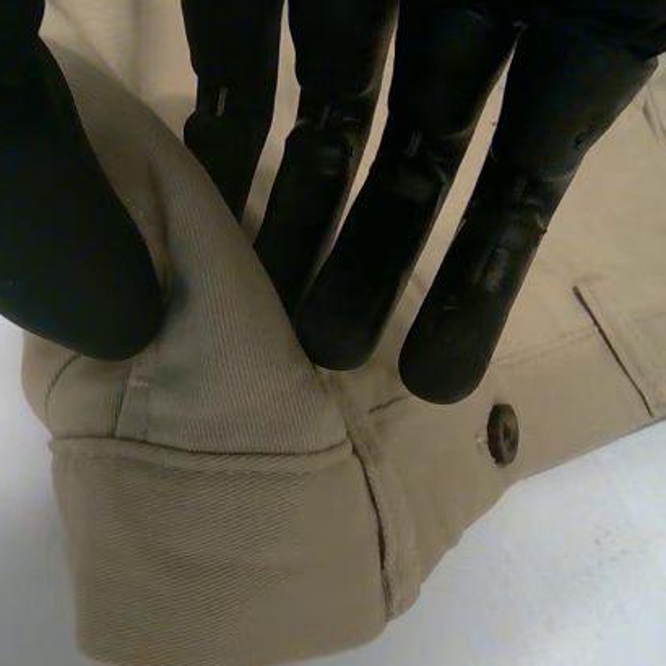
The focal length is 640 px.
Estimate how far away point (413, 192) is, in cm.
12.0
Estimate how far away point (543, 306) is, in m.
0.240
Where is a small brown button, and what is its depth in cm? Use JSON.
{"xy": [502, 432], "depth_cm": 20.5}
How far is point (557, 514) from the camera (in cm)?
21.1
